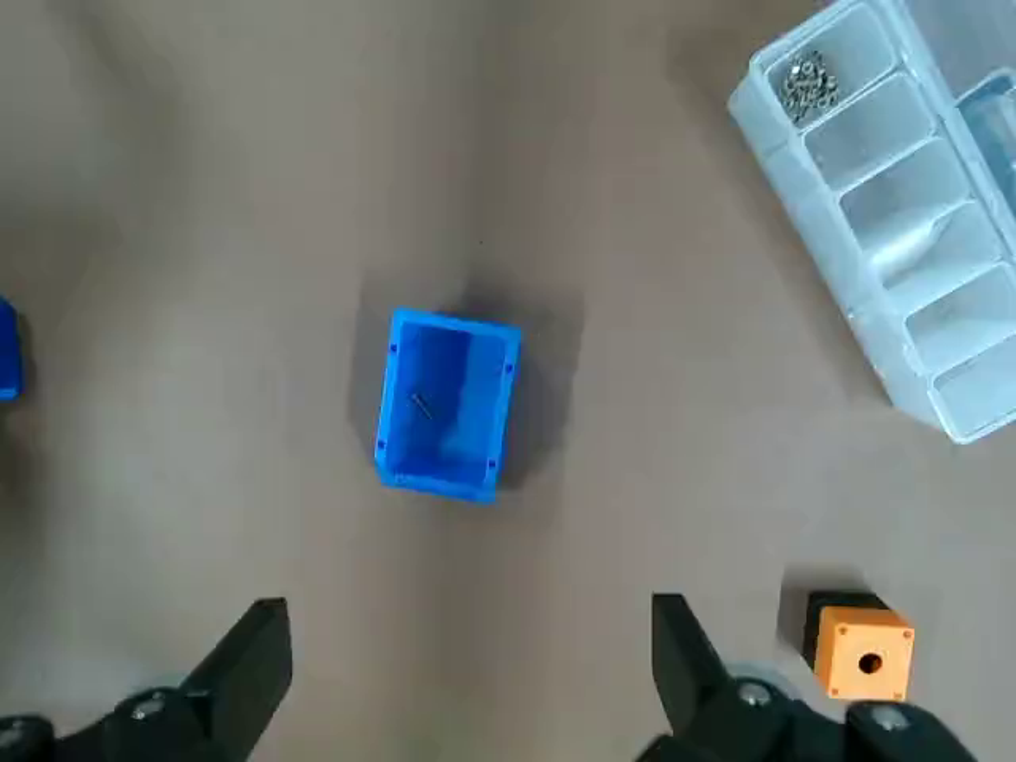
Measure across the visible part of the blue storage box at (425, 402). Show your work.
True span ≈ 11.1 cm
Edge pixels: (382, 395), (506, 416)
Span in pixels = √((506 − 382)² + (416 − 395)²) = 126 px
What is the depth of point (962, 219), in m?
0.496
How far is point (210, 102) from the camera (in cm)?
59.1
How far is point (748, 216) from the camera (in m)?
0.571
